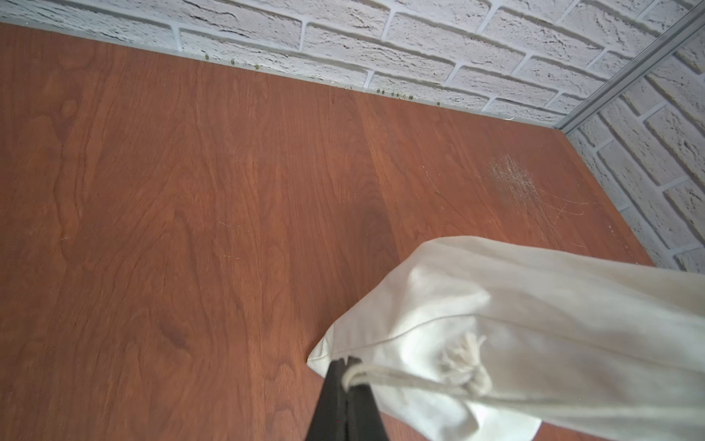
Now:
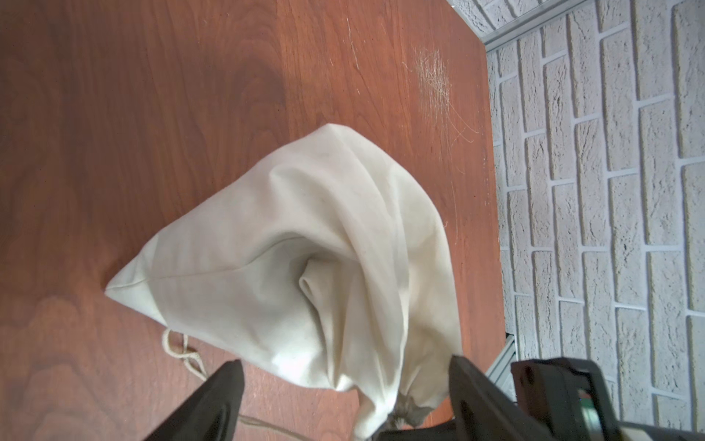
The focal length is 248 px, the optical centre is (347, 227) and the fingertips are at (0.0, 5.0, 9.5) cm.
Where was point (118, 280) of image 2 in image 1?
[313, 355]
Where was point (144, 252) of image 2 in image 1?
[326, 336]
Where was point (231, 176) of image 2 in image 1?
[365, 284]
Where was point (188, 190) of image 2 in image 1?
[342, 297]
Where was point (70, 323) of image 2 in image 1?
[291, 381]
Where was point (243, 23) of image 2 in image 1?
[362, 195]
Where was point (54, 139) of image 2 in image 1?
[287, 277]
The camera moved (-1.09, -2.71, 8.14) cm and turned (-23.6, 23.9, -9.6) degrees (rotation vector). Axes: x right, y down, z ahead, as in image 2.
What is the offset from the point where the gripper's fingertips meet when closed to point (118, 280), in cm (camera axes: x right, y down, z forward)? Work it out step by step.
Same point in image 1: (313, 355)
Lens distortion: small
Without the rotation = (313, 355) rotated by (23.6, -23.9, 9.6) degrees = (190, 236)
Disparity in x = 190 - 118 = 72 px
Pixels from centre = 190 - 347 = -157 px
Depth = (focal length × move right - pixels from centre × move ahead) / disparity = (248 × (-1.09) - (-157) × 8.14) / 72 = (-270.32 - (-1277.98)) / 72 = 1007.66 / 72 = 14.0 cm
Right of the camera ≈ -13.0 cm
Down from the camera ≈ 2.8 cm
From the fingertips = (right, down, depth) - fingertips = (-13.0, 2.8, 14.0) - (0.0, 5.0, 9.5) = (-13.0, -2.2, 4.5) cm
Would the fingertips close on that exact spot? no
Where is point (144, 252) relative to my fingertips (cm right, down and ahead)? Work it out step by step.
Same point in image 1: (326, 336)
Lens distortion: small
Without the rotation = (326, 336) rotated by (23.6, -23.9, 9.6) degrees = (206, 219)
Disparity in x = 206 - 144 = 62 px
Pixels from centre = 206 - 347 = -141 px
Depth = (focal length × move right - pixels from centre × move ahead) / disparity = (248 × (-1.09) - (-141) × 8.14) / 62 = (-270.32 - (-1147.74)) / 62 = 877.42 / 62 = 14.2 cm
Right of the camera ≈ -11.7 cm
Down from the camera ≈ 1.3 cm
From the fingertips = (right, down, depth) - fingertips = (-11.7, 1.3, 14.2) - (0.0, 5.0, 9.5) = (-11.7, -3.7, 4.7) cm
Would the fingertips close on that exact spot? no
